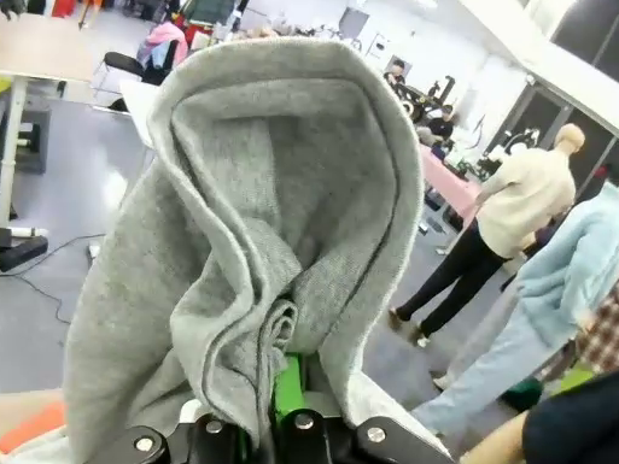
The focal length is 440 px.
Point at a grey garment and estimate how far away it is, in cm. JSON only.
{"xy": [260, 244], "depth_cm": 11.8}
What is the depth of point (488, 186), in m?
2.468
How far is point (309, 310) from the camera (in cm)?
12.5
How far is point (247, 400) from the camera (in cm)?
11.7
